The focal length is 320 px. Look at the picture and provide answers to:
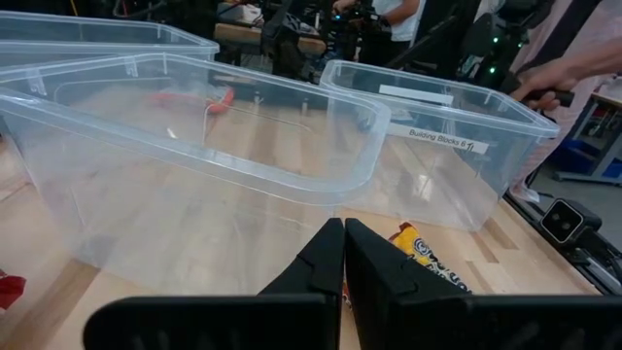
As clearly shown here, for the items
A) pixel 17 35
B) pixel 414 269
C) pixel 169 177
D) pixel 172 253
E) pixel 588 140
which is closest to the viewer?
pixel 414 269

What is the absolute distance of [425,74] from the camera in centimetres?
74.8

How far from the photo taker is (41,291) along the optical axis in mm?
238

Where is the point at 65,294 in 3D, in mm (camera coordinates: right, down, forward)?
(-191, 89, 239)

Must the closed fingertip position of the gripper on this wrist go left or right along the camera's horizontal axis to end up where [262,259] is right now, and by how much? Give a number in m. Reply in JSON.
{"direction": "left", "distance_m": 0.042}

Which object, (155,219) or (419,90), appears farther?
(419,90)

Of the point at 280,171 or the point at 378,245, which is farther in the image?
the point at 280,171

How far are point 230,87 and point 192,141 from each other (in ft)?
0.29

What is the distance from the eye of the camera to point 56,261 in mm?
263

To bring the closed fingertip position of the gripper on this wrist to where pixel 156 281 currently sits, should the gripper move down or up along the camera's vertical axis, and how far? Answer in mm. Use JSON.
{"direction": "down", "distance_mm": 63}

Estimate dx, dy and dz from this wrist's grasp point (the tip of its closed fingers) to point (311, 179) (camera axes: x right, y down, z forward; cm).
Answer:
(-1.1, -1.9, 3.9)

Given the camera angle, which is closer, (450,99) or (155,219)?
(155,219)

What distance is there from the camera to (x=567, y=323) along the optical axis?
35mm

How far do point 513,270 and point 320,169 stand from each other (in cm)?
24.1

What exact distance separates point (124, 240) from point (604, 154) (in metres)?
4.02

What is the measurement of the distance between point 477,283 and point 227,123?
0.32 m

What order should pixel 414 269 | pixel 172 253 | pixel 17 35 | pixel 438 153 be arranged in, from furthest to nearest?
pixel 17 35
pixel 438 153
pixel 172 253
pixel 414 269

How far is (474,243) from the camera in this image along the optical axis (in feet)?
1.23

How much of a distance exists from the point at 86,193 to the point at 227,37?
6.752ft

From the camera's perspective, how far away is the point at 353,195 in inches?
5.78

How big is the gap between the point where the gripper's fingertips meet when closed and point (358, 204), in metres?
0.29

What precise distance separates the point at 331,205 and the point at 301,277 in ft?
0.27

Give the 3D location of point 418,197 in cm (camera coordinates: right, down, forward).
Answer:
(12.5, 2.3, 37.6)

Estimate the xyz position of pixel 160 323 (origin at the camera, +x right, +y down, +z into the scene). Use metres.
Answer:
(-0.017, 0.016, 0.035)

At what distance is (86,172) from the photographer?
0.20 metres

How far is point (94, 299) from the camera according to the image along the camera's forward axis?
0.24 m

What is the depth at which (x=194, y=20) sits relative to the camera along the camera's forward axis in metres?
0.61
